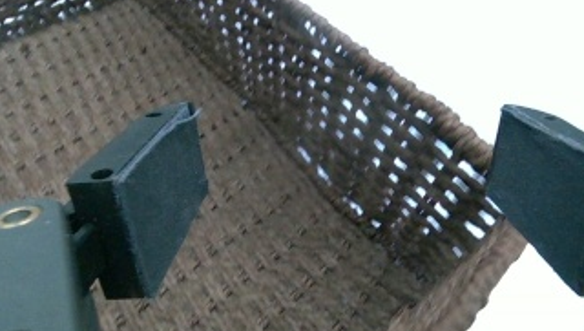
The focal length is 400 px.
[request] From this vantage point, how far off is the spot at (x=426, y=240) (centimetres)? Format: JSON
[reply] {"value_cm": 20.7}
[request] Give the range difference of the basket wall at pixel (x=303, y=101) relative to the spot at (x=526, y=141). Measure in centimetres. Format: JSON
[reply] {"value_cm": 14.7}
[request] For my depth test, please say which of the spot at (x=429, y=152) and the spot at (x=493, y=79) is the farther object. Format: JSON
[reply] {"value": "spot at (x=493, y=79)"}
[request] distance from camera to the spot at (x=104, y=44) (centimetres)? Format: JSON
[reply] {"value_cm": 33.7}
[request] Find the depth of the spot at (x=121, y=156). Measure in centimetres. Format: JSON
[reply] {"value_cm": 8.0}
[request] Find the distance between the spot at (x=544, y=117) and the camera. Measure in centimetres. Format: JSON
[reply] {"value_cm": 8.8}
